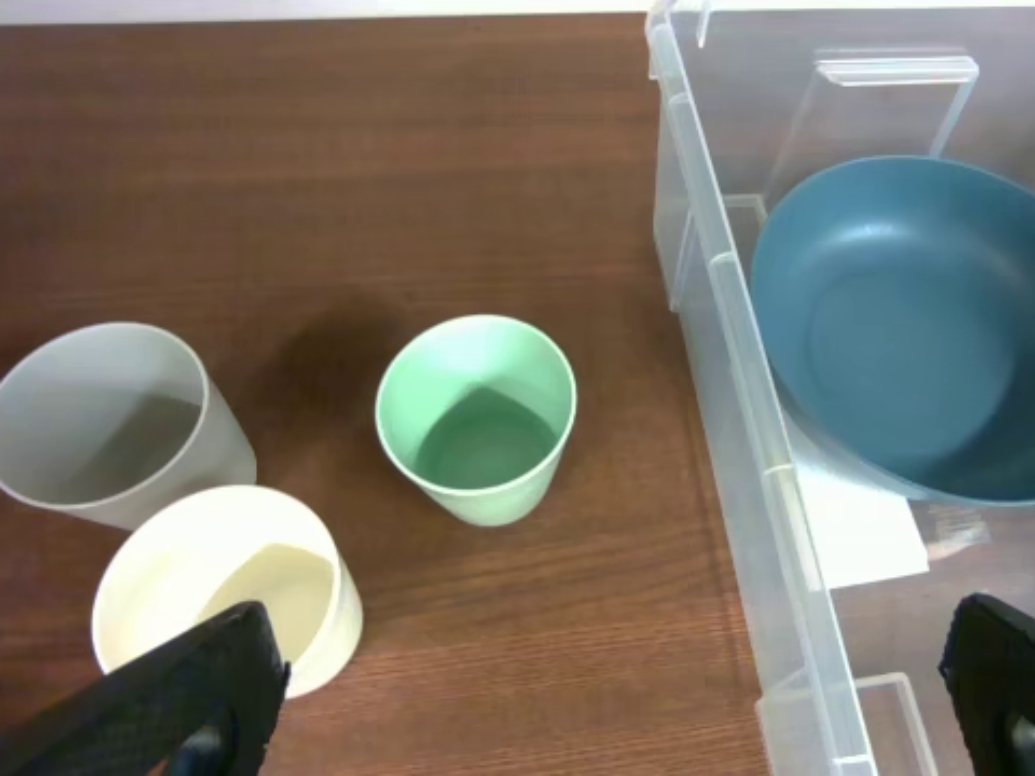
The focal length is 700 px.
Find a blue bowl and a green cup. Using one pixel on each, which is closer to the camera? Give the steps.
Blue bowl: pixel (951, 322), depth ≈ 40.7 cm
Green cup: pixel (477, 386), depth ≈ 32.8 cm
Comparison: 32.8 < 40.7
Answer: green cup
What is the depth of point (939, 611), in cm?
33.5
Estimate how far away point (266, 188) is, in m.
0.418
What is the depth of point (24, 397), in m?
0.266
